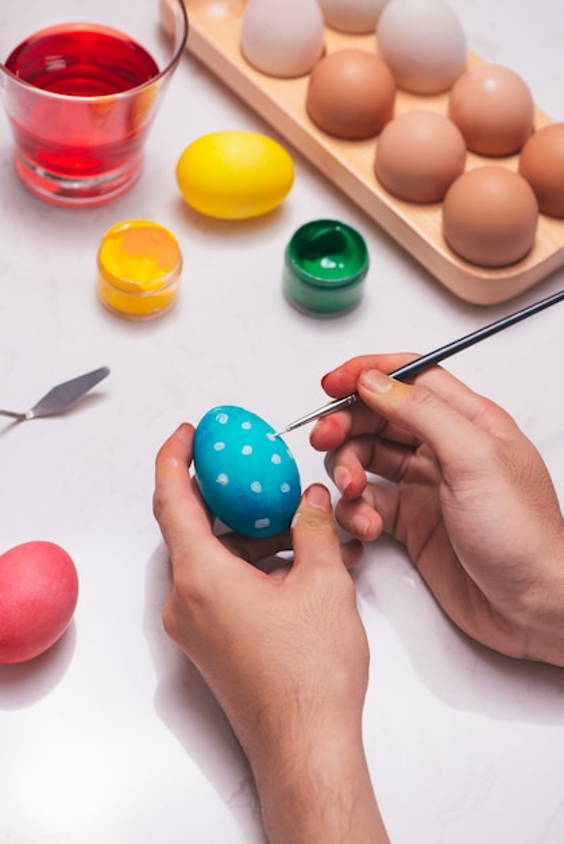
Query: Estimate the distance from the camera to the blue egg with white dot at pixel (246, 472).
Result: That's 65.7 centimeters.
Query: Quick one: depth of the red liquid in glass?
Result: The camera is 73.5 centimeters from the red liquid in glass.
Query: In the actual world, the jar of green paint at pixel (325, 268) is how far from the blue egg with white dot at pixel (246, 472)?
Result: Around 16.2 centimeters, point to point.
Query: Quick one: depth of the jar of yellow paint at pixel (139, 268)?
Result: Approximately 76.1 centimeters.
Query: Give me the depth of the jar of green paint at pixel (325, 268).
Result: I'd say 78.4 centimeters.
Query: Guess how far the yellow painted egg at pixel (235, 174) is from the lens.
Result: It's 78.0 centimeters away.
